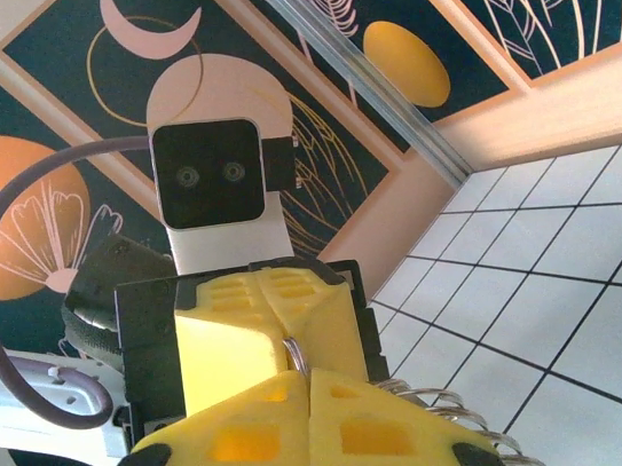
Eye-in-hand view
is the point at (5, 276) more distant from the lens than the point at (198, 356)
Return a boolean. true
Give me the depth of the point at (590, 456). approx. 323 millimeters
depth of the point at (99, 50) approx. 731 millimeters
